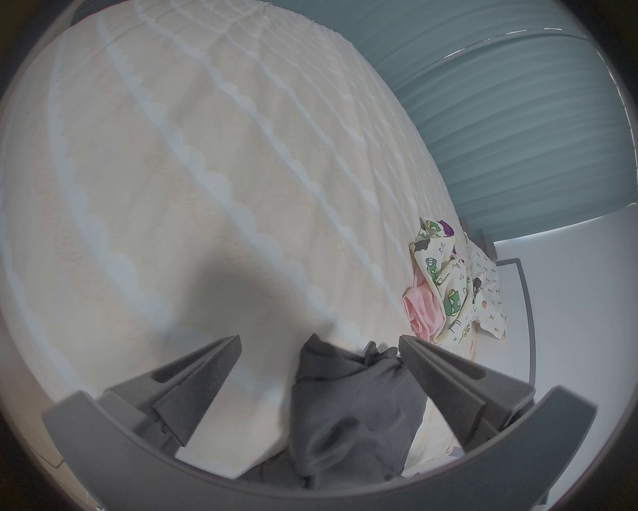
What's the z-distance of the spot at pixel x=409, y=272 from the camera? Somewhere near 26.7 centimetres.
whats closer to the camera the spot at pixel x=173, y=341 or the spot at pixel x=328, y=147 The spot at pixel x=173, y=341, by the look of it.
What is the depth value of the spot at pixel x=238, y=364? Maybe 9.3 centimetres.
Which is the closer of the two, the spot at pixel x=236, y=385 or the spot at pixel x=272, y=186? Closer: the spot at pixel x=236, y=385
